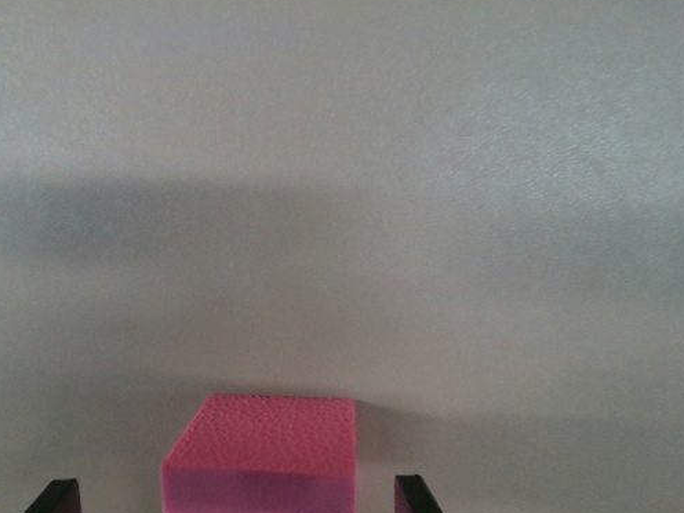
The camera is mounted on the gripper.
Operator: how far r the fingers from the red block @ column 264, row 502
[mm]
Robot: 9 mm
